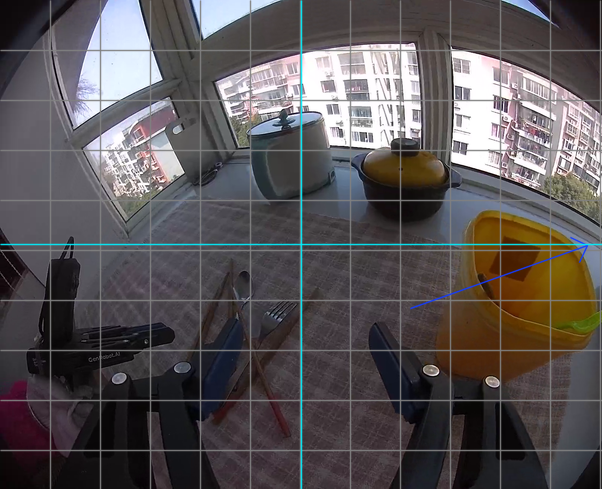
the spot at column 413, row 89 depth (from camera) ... 35 cm
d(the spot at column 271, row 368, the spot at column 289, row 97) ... 64 cm
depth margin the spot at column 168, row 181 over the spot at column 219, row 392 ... 60 cm
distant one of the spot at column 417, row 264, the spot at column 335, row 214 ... the spot at column 335, row 214
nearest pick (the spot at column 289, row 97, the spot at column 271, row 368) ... the spot at column 271, row 368
